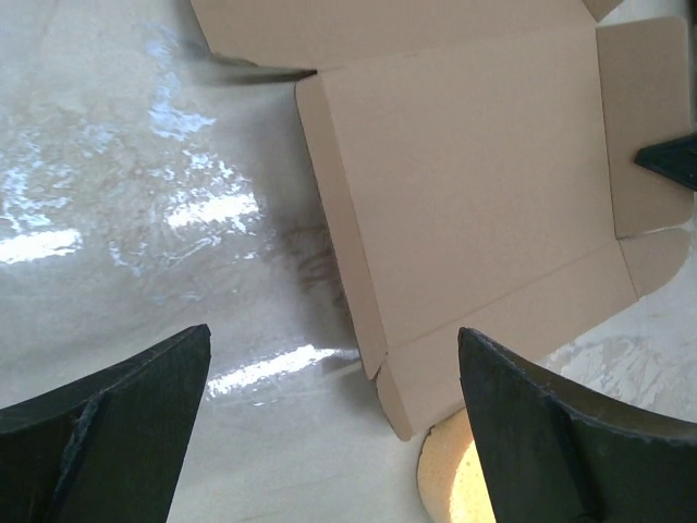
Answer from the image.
How far is pixel (292, 498) from where the picture was taken? No need to be exact. ~262 millimetres.
From this vantage point, how far off is pixel (255, 290)? No need to be exact. ~247 millimetres.
Which of pixel (413, 243) and pixel (22, 168) is at the greater distance from the camera? Pixel (413, 243).
Between pixel (342, 369) and pixel (477, 161), how far is it? No need to be exact. ~177 millimetres.
